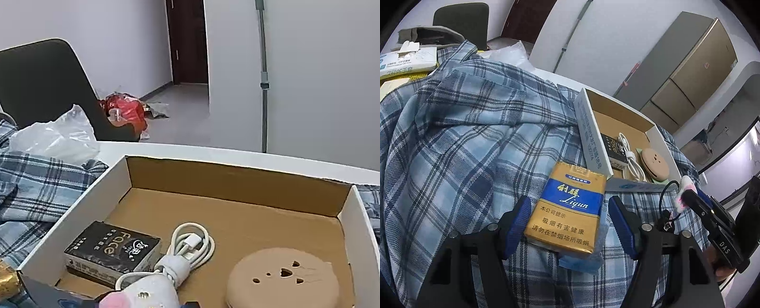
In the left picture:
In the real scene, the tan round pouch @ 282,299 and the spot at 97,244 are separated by 144 mm, point to point.
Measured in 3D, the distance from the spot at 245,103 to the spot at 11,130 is 1081 mm.
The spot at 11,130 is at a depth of 469 mm.
